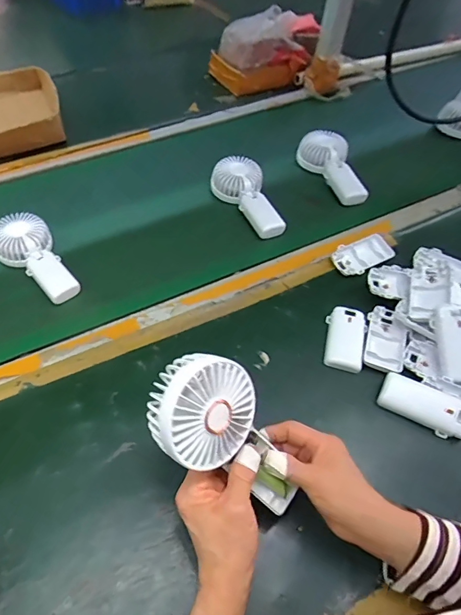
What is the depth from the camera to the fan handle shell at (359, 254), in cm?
62.8
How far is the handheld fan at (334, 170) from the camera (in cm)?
75.1
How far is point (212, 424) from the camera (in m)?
0.325
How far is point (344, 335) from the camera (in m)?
0.529
